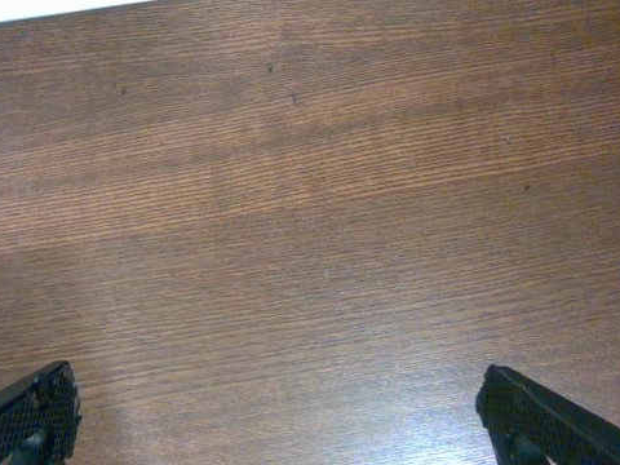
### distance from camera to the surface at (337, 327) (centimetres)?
26.7

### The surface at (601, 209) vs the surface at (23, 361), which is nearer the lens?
surface at (23, 361)

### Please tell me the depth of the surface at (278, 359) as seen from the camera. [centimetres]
26.3

